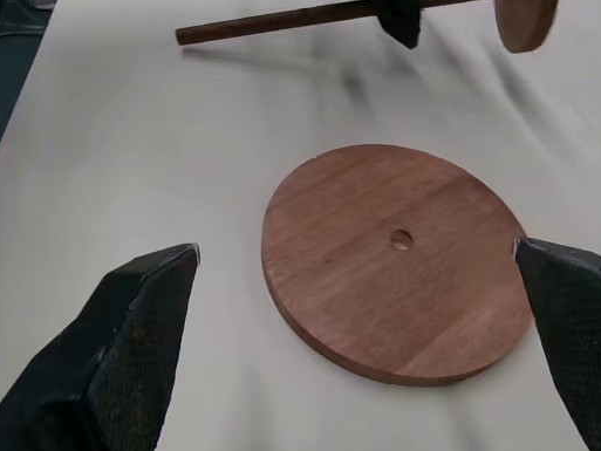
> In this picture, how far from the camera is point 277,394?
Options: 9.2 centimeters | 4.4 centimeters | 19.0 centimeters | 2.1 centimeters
19.0 centimeters
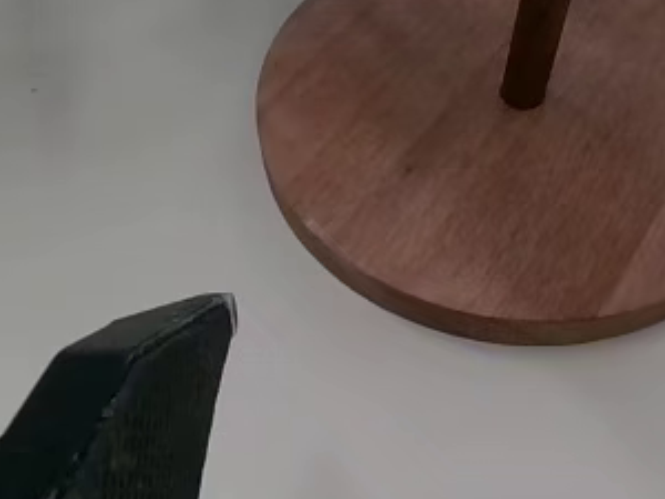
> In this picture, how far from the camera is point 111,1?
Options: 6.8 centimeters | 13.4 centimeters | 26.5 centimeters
26.5 centimeters
